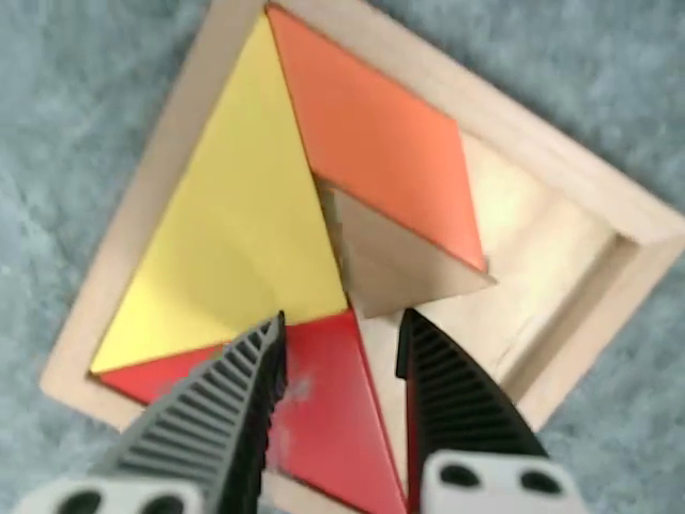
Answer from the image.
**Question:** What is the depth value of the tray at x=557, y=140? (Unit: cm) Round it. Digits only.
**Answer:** 11

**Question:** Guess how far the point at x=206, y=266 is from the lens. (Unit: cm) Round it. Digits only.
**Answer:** 11

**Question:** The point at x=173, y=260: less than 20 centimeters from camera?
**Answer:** Yes

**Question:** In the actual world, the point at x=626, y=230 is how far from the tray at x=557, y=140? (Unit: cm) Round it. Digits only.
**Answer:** 3

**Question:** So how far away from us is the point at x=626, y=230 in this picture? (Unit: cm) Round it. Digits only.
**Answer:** 11

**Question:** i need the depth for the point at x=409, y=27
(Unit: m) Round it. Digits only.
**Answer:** 0.11

